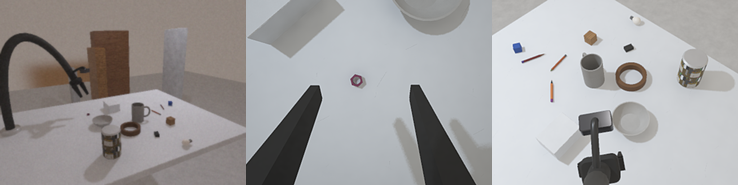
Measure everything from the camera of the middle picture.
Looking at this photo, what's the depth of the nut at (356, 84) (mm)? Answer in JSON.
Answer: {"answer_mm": 251}
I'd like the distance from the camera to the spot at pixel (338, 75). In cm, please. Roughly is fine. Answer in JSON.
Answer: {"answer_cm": 26}
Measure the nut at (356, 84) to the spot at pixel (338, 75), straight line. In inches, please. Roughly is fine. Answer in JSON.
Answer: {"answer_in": 1}
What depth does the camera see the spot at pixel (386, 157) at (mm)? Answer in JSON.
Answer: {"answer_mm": 274}
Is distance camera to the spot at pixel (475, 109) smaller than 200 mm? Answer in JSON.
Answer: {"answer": false}
